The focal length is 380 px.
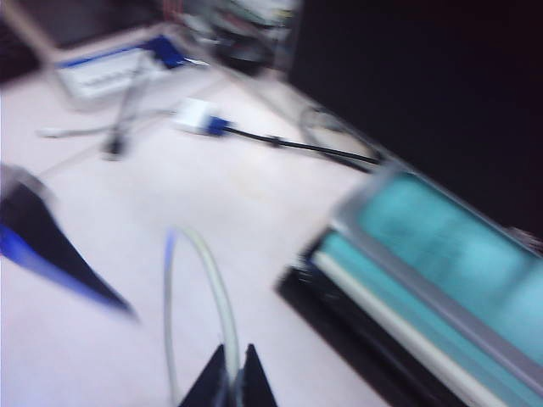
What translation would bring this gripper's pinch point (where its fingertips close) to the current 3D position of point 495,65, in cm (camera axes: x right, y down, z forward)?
(14.9, -12.4, 15.1)

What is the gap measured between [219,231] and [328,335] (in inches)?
7.21

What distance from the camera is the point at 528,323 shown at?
35.5cm

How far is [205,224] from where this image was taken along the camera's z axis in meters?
0.496

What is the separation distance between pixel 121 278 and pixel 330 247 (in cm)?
23.9

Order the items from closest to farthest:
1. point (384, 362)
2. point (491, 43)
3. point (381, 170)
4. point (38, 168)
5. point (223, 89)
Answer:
point (491, 43), point (384, 362), point (381, 170), point (38, 168), point (223, 89)

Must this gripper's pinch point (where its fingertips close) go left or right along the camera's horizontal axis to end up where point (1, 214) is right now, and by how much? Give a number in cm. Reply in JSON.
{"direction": "left", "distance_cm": 11.3}

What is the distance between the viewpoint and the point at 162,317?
420mm

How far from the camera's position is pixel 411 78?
0.294 metres

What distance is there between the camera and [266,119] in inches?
24.63

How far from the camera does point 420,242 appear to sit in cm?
39.5

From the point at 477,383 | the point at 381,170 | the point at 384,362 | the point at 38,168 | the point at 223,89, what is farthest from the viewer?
the point at 223,89

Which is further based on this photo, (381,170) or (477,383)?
(381,170)

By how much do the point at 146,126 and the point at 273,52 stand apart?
0.264 meters

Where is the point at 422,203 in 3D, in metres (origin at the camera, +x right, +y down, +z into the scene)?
(0.161, 0.002, 0.426)

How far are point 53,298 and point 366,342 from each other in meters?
0.334

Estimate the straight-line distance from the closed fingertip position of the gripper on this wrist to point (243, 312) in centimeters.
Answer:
35.0

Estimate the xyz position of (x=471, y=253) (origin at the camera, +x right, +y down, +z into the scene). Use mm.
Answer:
(198, 52, 394)

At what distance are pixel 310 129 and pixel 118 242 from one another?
33.3 cm

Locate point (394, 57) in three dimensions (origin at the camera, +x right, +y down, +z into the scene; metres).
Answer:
(0.089, -0.110, 0.294)

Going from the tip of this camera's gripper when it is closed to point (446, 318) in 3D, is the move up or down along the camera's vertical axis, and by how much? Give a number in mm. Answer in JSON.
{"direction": "down", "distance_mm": 67}

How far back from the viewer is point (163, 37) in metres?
0.682

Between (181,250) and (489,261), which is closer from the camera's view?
(489,261)

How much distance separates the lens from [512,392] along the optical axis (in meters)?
0.325

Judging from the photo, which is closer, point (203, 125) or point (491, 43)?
point (491, 43)

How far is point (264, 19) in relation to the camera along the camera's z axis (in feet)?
2.230

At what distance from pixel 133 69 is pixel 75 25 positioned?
0.176 metres
